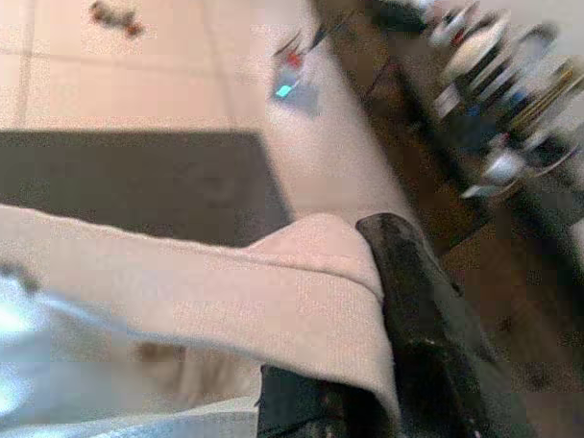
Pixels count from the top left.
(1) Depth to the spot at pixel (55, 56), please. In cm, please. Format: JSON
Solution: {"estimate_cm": 101.3}
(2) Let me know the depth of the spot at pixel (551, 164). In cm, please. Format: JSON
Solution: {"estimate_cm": 89.8}
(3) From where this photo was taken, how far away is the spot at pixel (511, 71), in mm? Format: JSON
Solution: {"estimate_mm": 996}
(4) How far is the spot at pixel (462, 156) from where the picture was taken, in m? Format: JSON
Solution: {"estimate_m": 0.897}
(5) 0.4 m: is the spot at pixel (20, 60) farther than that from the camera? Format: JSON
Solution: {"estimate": true}
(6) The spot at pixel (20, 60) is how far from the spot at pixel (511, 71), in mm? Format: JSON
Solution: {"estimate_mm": 1251}
